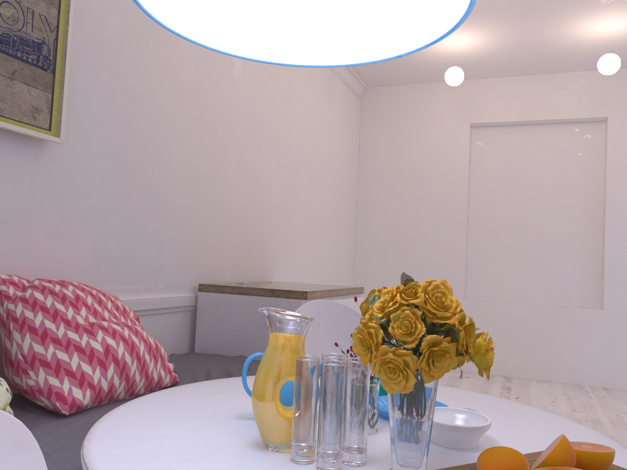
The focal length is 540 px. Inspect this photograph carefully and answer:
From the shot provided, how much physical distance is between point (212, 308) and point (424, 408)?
2.23 meters

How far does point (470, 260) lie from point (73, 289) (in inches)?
171

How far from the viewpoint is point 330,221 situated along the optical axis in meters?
5.12

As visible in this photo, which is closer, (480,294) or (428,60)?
(428,60)

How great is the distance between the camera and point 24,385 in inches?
65.4

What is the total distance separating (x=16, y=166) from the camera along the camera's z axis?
1980 millimetres

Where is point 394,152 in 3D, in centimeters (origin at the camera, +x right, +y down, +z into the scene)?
(85, -87, 575)

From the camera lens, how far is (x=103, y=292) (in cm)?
204

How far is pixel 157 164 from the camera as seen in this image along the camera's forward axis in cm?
272

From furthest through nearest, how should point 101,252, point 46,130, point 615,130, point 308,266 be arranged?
point 615,130
point 308,266
point 101,252
point 46,130

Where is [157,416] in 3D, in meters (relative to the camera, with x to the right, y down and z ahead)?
(-0.35, 0.40, 1.21)

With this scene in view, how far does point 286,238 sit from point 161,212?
1550mm

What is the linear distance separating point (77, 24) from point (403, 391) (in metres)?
2.09

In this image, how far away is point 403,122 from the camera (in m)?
5.74

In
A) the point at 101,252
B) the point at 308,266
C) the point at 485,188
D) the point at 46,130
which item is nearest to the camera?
the point at 46,130

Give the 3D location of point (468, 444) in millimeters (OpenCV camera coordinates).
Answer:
(312, 422, 1092)

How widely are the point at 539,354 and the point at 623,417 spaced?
1227 mm

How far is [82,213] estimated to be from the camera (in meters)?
2.28

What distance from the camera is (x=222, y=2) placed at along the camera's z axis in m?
1.09

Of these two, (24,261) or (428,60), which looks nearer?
(24,261)

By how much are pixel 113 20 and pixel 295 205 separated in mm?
2185

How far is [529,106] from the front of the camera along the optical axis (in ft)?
17.3

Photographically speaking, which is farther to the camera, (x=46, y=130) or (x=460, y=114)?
(x=460, y=114)
